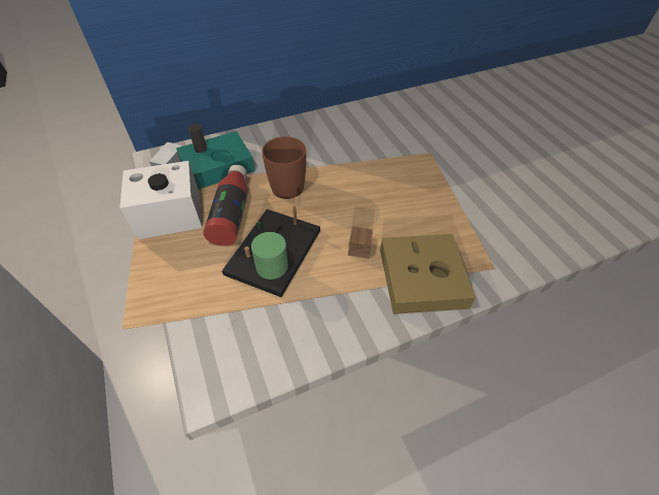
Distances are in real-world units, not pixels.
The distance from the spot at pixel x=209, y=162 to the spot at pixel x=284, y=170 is 15.5 centimetres.
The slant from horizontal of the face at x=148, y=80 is 90°.
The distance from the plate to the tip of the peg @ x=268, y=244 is 5.0 centimetres.
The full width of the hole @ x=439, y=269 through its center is 3.0 centimetres.
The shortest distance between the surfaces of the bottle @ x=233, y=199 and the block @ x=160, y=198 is 1.7 centimetres.
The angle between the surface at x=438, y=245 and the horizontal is 0°.
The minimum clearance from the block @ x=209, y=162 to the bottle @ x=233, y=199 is 0.8 centimetres.
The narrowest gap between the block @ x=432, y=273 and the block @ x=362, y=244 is 1.5 centimetres.
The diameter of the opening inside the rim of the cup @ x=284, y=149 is 6.8 centimetres.
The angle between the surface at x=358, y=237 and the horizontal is 1°.
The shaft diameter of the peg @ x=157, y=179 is 2.8 centimetres.
